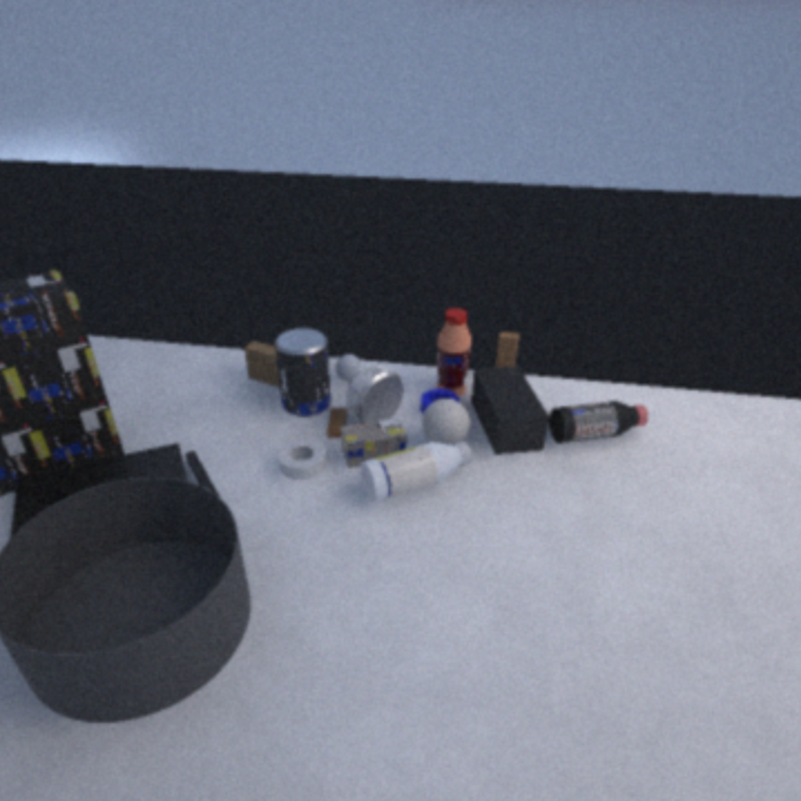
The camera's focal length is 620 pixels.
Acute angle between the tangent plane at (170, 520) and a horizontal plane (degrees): 90
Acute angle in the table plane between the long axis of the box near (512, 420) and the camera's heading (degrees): 9
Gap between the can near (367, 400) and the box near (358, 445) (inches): 1.0
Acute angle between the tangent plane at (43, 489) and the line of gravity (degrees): 90
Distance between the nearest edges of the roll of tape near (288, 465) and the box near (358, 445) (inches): 1.0
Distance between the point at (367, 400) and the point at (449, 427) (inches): 4.7
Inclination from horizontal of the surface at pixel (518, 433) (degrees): 90
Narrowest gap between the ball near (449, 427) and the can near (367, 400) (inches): 2.1
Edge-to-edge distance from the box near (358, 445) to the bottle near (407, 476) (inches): 0.9
